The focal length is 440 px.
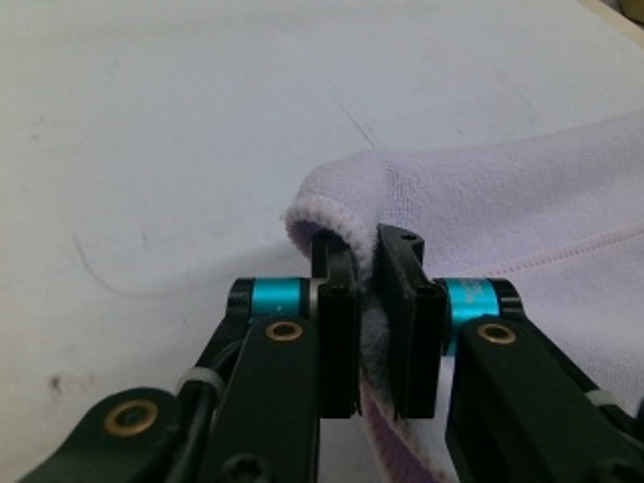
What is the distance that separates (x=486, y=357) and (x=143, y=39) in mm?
251

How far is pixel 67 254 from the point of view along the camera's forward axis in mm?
156

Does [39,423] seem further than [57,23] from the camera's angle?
No

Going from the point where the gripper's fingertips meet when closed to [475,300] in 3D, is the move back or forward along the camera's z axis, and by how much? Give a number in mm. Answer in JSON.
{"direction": "back", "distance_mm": 30}

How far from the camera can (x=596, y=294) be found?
19.5cm

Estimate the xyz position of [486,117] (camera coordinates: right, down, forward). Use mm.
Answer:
(101, -76, 269)

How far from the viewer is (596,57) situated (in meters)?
0.365

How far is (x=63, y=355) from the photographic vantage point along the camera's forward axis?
136 mm

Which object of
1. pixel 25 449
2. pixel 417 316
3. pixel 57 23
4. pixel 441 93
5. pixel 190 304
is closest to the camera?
pixel 417 316

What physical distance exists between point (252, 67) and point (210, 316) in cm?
15.6

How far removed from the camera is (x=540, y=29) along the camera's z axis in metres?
0.372

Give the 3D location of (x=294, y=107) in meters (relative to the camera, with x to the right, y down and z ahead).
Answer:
(-0.014, -0.072, 0.233)

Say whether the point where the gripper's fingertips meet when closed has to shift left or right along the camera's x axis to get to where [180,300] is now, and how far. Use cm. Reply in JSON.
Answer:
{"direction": "left", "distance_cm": 6.0}

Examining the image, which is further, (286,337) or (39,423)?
(39,423)

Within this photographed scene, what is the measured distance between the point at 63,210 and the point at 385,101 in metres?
0.177

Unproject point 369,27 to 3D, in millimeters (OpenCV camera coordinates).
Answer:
(33, -150, 304)

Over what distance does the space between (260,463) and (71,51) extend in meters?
0.246

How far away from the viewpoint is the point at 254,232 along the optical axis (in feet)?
0.589

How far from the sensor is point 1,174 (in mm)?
169

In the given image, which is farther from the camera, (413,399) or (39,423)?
(39,423)

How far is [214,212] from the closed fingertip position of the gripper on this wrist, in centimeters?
9.0

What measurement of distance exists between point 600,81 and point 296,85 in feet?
0.826

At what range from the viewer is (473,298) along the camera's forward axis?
8.3 cm

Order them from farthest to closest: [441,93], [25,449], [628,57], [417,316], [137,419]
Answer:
[628,57]
[441,93]
[25,449]
[417,316]
[137,419]

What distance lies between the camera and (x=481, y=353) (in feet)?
0.220

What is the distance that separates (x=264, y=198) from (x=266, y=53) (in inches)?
4.51

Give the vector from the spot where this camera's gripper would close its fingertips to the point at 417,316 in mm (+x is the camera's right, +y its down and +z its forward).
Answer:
(7, 7, -34)
